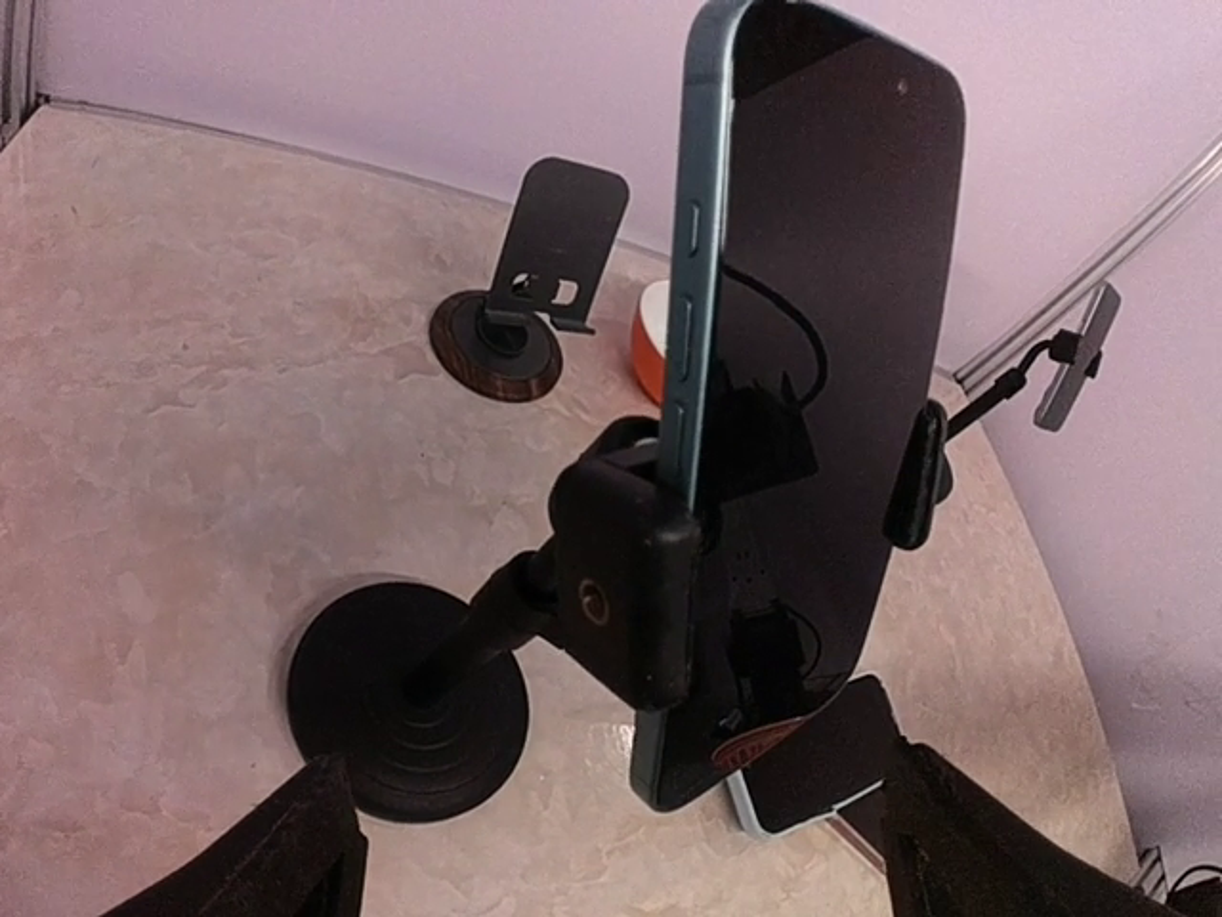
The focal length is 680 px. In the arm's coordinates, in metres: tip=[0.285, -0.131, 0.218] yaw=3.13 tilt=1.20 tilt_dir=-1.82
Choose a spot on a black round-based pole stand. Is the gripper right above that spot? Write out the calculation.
Black round-based pole stand: at (426, 759)
Where the gripper would land: (363, 858)
Error right in the image ≈ 0.020 m
Error up in the image ≈ 0.046 m
Image right, in the arm's axes = (cos(yaw), sin(yaw)) = (cos(3.13), sin(3.13)) = (-1.000, 0.012)
Image up, in the arm's axes = (-sin(yaw), cos(yaw)) = (-0.012, -1.000)
Move = error right * image right + error up * image up = 0.020 * (-1.000, 0.012) + 0.046 * (-0.012, -1.000) = (-0.021, -0.046) m
Goal = tip + move = (0.285, -0.131) + (-0.021, -0.046) = (0.264, -0.177) m
Length of the move = sqrt((-0.021)^2 + (-0.046)^2) = 0.051 m
Lined up (within 0.02 m)? 0.051 >= 0.02, so no
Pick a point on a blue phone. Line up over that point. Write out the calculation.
Blue phone: at (821, 134)
Where the gripper would land: (363, 858)
Error right in the image ≈ -0.010 m, ignoring height (the point only appears right of the landing spot because of the viewpoint)
Error up in the image ≈ 0.067 m
Image right, in the arm's axes = (cos(yaw), sin(yaw)) = (cos(3.13), sin(3.13)) = (-1.000, 0.012)
Image up, in the arm's axes = (-sin(yaw), cos(yaw)) = (-0.012, -1.000)
Move = error right * image right + error up * image up = -0.010 * (-1.000, 0.012) + 0.067 * (-0.012, -1.000) = (0.009, -0.067) m
Goal = tip + move = (0.285, -0.131) + (0.009, -0.067) = (0.294, -0.198) m
Length of the move = sqrt(0.009^2 + (-0.067)^2) = 0.068 m
Lined up before the move (within 0.02 m)? 0.068 >= 0.02, so no
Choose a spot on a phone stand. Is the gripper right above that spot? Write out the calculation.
Phone stand: at (489, 339)
Where the gripper would land: (363, 858)
Error right in the image ≈ 0.022 m
Error up in the image ≈ 0.306 m
Image right, in the arm's axes = (cos(yaw), sin(yaw)) = (cos(3.13), sin(3.13)) = (-1.000, 0.012)
Image up, in the arm's axes = (-sin(yaw), cos(yaw)) = (-0.012, -1.000)
Move = error right * image right + error up * image up = 0.022 * (-1.000, 0.012) + 0.306 * (-0.012, -1.000) = (-0.026, -0.306) m
Goal = tip + move = (0.285, -0.131) + (-0.026, -0.306) = (0.259, -0.437) m
Length of the move = sqrt((-0.026)^2 + (-0.306)^2) = 0.307 m
Lined up (within 0.02 m)? 0.307 >= 0.02, so no
